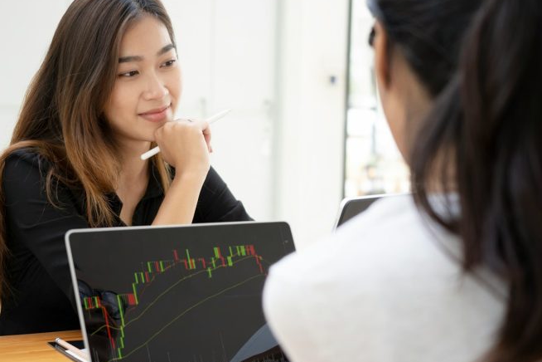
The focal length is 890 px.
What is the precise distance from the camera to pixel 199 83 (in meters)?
4.21

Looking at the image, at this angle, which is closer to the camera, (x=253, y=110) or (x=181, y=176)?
(x=181, y=176)

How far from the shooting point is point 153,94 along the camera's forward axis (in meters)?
1.78

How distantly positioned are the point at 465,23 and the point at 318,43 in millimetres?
3825

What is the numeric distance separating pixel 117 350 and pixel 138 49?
0.89 m

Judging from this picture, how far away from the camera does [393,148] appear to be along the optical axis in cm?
484

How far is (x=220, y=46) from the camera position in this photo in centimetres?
426

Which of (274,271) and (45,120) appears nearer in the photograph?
(274,271)

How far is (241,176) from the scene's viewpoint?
4352 mm

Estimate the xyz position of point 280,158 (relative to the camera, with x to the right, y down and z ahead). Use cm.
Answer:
(5, -11, 446)

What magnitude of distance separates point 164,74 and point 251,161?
8.38 ft

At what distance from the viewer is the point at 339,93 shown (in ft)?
15.0

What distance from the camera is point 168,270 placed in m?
1.11

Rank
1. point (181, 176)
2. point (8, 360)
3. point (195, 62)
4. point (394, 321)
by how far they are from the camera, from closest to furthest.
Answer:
point (394, 321), point (8, 360), point (181, 176), point (195, 62)

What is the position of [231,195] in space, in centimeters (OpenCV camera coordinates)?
(-9, 3, 205)

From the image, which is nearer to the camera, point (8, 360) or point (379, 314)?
point (379, 314)

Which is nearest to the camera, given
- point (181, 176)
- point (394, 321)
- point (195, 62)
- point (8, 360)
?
point (394, 321)

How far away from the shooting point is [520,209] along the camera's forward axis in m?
0.61

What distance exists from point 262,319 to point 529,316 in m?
0.56

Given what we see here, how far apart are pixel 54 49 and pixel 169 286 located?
0.86 meters

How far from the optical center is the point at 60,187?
1652 mm

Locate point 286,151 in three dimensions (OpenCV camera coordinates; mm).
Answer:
(75, -145, 4434)

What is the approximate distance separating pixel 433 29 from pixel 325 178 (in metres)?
3.89
